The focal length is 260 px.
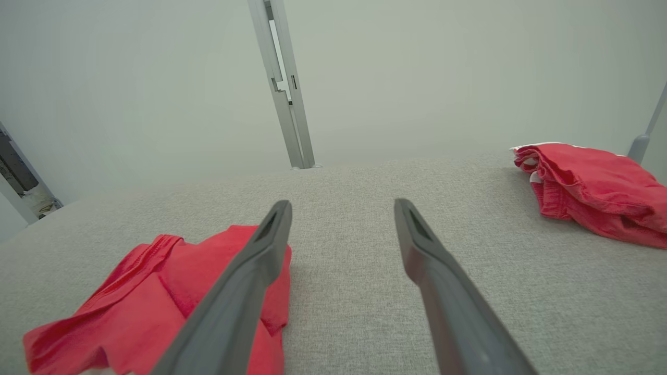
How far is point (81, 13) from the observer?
2.130 ft

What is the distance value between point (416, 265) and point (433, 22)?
69.3 centimetres

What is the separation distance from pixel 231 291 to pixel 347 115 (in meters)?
0.701

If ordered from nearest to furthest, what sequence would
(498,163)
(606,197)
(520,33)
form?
(606,197)
(498,163)
(520,33)

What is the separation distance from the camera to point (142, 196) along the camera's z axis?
1.601 ft

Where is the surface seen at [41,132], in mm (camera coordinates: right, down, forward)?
(-995, -187, 843)

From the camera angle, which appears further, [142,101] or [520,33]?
[142,101]

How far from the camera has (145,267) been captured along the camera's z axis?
0.245 meters

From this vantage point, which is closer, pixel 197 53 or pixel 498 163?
pixel 498 163

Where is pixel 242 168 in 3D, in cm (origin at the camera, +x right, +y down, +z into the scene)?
(-28.9, -5.9, 84.3)

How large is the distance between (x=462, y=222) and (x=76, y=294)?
439mm

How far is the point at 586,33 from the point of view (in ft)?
1.873

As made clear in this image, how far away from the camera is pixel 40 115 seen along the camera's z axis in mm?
812

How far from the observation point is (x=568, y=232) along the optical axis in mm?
251

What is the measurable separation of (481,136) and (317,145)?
1.541 ft

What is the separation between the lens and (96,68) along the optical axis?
0.721 metres

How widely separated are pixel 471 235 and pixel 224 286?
26.4cm

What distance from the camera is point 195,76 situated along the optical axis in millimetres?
710

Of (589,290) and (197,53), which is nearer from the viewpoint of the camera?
(589,290)

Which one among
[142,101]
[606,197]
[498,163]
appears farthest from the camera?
[142,101]

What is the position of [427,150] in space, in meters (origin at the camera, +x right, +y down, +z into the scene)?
(0.282, -0.105, 0.755)

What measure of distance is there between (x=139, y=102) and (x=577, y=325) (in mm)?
1017

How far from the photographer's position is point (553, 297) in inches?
7.81
